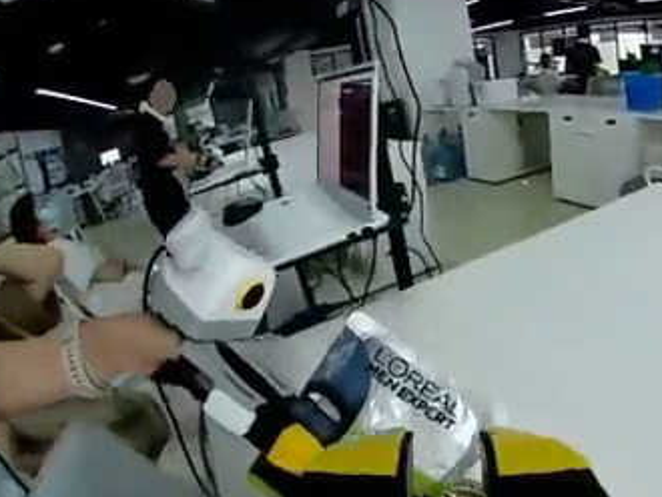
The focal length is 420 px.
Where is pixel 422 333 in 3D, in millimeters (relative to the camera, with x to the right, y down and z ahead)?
(123, 119, 568)

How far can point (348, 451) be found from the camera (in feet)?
0.321

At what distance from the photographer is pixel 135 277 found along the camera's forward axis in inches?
55.20

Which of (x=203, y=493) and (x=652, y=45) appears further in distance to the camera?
(x=652, y=45)

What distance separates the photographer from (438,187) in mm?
3787

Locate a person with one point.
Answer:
(161, 151)

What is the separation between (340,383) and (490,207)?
3.003 meters

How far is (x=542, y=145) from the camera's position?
339.0 centimetres

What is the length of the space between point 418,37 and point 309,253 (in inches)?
157.54

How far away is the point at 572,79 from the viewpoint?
3.605 m

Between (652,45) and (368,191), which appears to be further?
(652,45)

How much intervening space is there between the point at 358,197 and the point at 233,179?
36.12 inches

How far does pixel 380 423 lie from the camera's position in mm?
245

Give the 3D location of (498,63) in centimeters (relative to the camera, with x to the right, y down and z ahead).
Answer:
(201.0, -239.2, 469.9)

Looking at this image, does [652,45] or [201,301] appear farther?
[652,45]

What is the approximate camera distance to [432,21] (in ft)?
12.709

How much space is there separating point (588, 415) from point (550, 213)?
8.557 feet

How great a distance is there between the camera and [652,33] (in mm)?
3748
